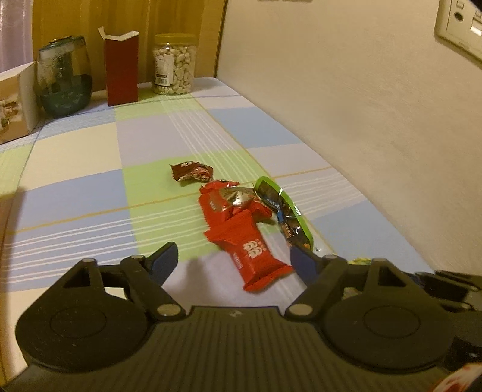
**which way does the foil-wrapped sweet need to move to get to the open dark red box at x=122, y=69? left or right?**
Left

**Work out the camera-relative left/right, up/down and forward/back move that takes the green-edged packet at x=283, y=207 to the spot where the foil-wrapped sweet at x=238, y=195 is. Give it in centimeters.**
Left by 4.3 centimetres, then up by 1.1 centimetres, then forward by 0.4 centimetres

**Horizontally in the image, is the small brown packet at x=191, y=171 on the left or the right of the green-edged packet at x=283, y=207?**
Left

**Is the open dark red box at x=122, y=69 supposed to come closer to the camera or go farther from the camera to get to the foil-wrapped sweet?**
Closer

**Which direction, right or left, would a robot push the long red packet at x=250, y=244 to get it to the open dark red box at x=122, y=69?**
Left

